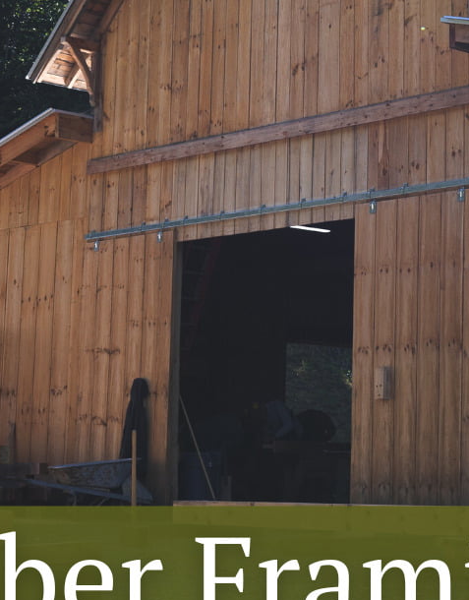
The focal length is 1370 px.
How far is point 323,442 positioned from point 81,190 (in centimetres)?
582

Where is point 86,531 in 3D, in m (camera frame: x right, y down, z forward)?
(-1.39, 2.17, 12.86)

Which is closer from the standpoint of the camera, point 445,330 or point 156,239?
point 445,330

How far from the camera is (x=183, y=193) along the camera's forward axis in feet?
53.7

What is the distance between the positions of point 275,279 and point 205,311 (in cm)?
226

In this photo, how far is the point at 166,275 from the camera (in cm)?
1646

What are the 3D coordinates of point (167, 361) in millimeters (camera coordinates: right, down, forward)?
(-794, 729, 16236)

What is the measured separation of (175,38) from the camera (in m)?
16.7

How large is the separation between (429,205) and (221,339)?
25.1ft

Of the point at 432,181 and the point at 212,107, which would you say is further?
the point at 212,107

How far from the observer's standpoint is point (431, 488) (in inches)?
521

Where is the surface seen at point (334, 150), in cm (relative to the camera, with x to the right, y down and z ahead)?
(108, -161, 1471)

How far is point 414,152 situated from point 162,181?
386 centimetres

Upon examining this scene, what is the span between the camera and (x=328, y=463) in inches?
816

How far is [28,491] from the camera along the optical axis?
58.3 ft

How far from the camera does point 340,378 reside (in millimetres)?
41088

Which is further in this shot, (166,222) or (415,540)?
(166,222)

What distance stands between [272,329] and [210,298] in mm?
1862

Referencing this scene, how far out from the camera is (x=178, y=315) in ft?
53.9

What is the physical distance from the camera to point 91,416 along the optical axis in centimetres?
1711

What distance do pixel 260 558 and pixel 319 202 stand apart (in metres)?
3.89
